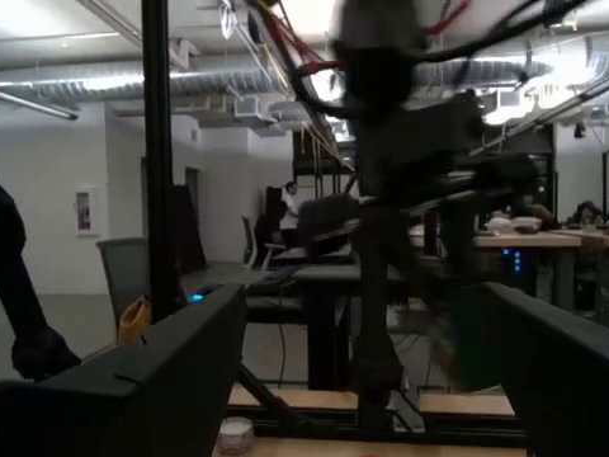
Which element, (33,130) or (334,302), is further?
(33,130)

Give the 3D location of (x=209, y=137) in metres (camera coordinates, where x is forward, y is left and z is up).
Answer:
(5.924, 1.336, 1.289)

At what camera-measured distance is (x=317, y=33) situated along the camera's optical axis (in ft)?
13.976

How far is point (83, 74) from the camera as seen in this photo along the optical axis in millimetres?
4872

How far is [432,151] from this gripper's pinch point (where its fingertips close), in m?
0.203

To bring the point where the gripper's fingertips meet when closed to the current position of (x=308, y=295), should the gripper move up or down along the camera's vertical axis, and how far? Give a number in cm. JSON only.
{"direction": "down", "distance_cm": 16.7}

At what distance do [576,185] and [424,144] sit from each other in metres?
5.725

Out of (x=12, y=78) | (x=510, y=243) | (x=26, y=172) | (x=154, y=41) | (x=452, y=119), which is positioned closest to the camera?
(x=452, y=119)

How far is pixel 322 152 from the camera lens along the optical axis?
573.2cm

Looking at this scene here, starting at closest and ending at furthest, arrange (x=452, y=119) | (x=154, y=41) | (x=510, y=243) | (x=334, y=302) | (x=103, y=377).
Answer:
(x=103, y=377)
(x=452, y=119)
(x=154, y=41)
(x=334, y=302)
(x=510, y=243)

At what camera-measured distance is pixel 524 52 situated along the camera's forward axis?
13.894 feet

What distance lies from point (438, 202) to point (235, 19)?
4.107 metres

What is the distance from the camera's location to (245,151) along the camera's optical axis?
19.363 ft

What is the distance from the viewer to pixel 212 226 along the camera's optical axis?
595.7 cm

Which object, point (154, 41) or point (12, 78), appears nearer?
point (154, 41)

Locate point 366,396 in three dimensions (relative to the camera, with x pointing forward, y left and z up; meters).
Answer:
(0.709, -0.107, -0.291)

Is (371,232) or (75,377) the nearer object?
(75,377)

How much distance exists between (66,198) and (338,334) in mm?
5634

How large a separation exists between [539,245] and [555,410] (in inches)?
101.16

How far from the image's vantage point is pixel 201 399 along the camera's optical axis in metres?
0.080

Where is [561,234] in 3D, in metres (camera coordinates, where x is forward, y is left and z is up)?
(2.408, -1.546, -0.034)

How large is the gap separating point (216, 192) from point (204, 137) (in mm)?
790

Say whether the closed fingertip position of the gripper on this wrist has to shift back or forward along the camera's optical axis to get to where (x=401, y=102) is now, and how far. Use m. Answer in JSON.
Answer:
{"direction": "forward", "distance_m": 0.206}

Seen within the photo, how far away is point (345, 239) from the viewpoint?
328 mm

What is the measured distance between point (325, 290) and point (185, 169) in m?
5.193

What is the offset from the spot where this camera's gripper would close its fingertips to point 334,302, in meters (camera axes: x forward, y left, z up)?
(1.022, -0.068, -0.184)

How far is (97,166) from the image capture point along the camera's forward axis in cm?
561.5
